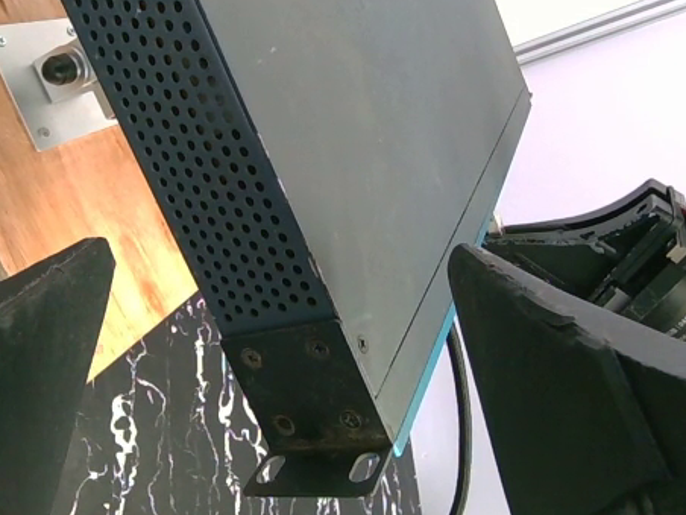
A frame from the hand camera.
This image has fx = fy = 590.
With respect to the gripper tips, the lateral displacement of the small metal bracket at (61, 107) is 7 inches to the left.
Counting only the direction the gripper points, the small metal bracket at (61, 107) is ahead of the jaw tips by 11 inches.
